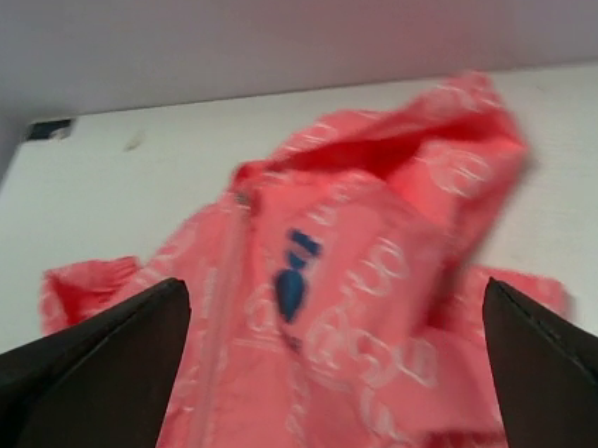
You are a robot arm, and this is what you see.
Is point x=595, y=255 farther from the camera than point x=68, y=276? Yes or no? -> No.
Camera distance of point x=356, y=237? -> Approximately 389 mm.
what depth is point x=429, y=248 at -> Approximately 371 mm.
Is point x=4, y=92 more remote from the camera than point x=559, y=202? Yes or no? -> Yes.
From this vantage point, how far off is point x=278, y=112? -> Approximately 614 mm.
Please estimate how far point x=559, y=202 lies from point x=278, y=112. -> Approximately 322 mm.
